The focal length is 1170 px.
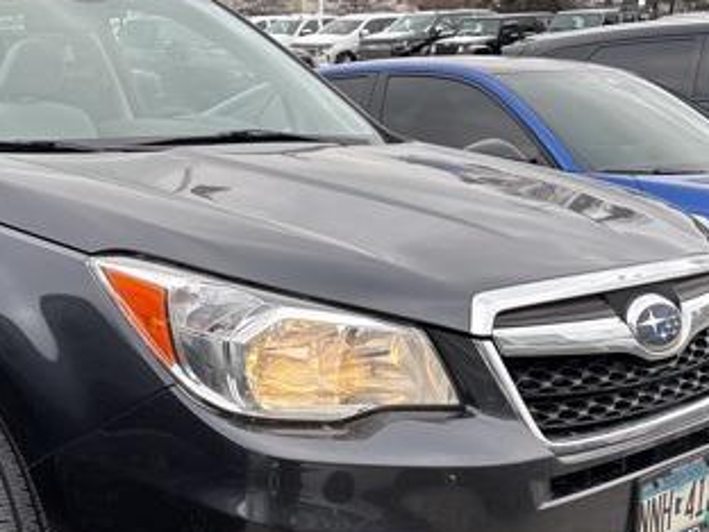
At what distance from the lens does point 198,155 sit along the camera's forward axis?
2.73 meters

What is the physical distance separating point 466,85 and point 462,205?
9.95 ft

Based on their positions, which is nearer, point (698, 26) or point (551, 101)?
point (551, 101)

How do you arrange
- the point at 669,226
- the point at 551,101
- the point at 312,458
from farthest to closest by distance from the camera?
the point at 551,101 → the point at 669,226 → the point at 312,458

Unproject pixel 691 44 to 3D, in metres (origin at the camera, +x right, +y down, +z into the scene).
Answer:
(1.88, -1.24, 6.97)

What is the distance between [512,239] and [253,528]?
2.66ft

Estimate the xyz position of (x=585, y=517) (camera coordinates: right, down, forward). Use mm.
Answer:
(403, 443, 2090)

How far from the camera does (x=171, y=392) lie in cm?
190

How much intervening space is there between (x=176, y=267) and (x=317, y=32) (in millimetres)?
31315

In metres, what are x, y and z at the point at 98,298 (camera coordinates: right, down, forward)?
(-0.45, 0.06, 2.01)

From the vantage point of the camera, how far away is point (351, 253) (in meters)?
2.09

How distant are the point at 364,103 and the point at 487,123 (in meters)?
0.85

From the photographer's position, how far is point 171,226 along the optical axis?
2094 millimetres

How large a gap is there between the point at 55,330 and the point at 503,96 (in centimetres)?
357

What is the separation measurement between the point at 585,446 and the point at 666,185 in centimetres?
286

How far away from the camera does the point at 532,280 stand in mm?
2151

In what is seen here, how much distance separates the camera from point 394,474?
1891 millimetres

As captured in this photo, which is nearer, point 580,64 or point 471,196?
point 471,196

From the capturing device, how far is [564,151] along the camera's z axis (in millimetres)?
5054

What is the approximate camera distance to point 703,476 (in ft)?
7.88

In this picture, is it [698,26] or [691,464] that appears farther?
[698,26]

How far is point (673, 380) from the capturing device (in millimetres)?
2389

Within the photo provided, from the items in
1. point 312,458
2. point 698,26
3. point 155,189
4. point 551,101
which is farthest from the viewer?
point 698,26
